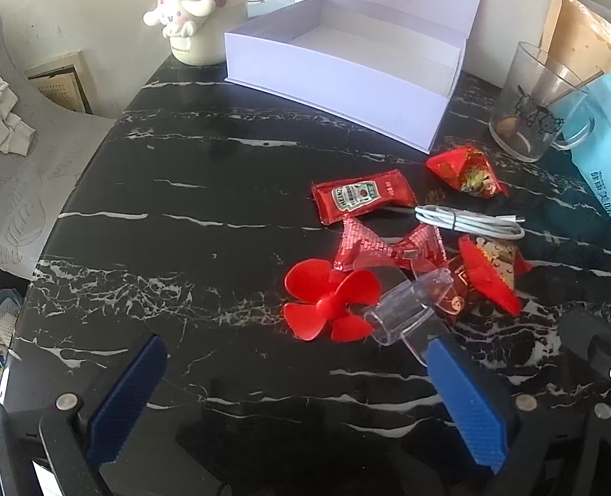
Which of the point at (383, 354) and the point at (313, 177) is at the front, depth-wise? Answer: the point at (383, 354)
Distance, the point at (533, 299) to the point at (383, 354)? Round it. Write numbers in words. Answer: thirteen centimetres
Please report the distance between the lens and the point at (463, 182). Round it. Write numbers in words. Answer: twenty-two centimetres
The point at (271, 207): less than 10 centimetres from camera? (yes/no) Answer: no
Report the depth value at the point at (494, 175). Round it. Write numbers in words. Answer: twenty centimetres
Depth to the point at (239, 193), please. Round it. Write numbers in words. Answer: twenty-two centimetres
